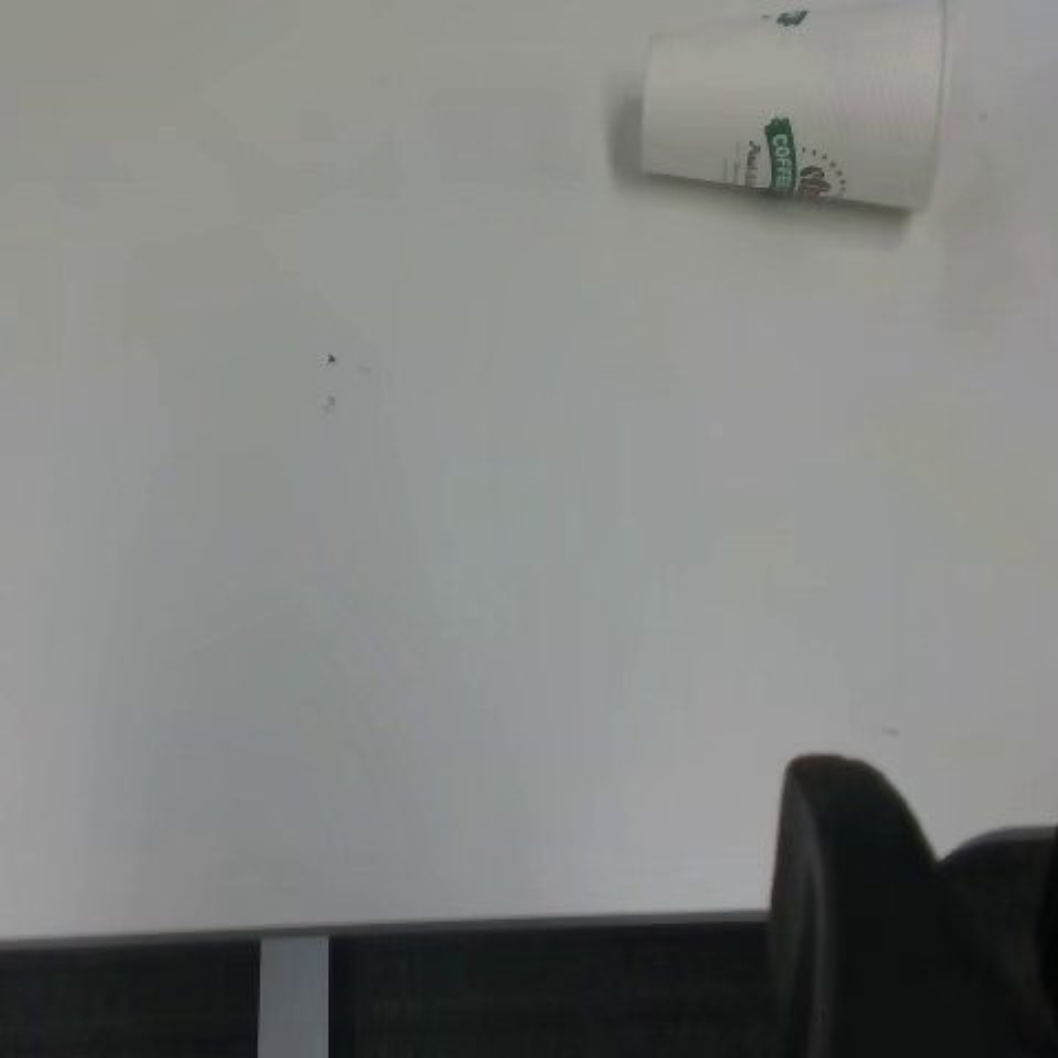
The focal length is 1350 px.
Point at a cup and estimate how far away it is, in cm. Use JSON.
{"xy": [794, 106], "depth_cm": 53.7}
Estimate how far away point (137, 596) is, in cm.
49.7
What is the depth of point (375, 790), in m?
0.463
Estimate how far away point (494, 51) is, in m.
0.624
